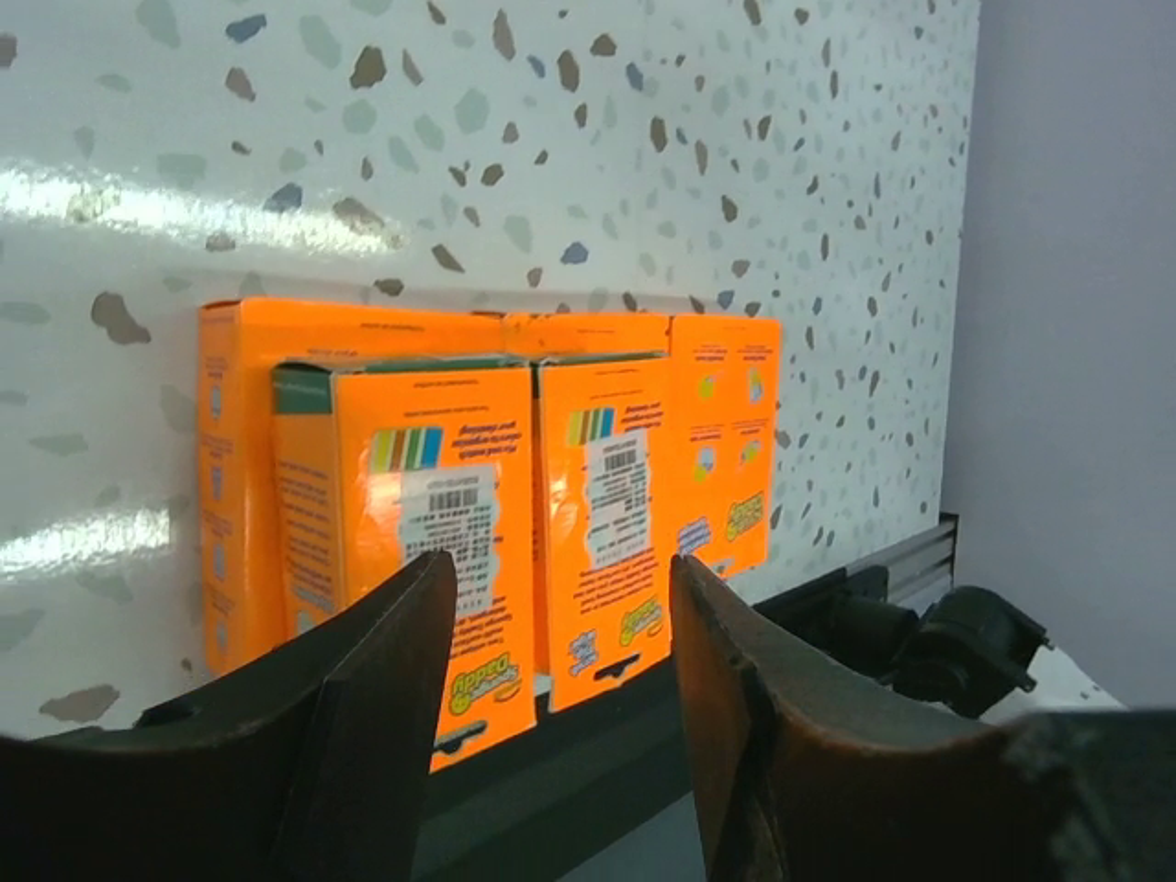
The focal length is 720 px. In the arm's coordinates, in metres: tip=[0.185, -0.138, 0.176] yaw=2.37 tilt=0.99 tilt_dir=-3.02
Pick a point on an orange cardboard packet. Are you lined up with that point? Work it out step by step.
Orange cardboard packet: at (401, 454)
Going straight down, the gripper lands at: (373, 504)
Offset right in the image: about 0.009 m
Offset up in the image: about 0.014 m
Image right, in the arm's axes = (cos(yaw), sin(yaw)) = (cos(2.37), sin(2.37)) = (-0.717, 0.697)
Image up, in the arm's axes = (-sin(yaw), cos(yaw)) = (-0.697, -0.717)
Move = offset right * image right + offset up * image up = 0.009 * (-0.717, 0.697) + 0.014 * (-0.697, -0.717) = (-0.016, -0.004) m
Target = tip + move = (0.185, -0.138) + (-0.016, -0.004) = (0.169, -0.142) m
Distance to move = sqrt((-0.016)^2 + (-0.004)^2) = 0.016 m
Lined up (within 0.02 m)? 0.016 < 0.02, so yes
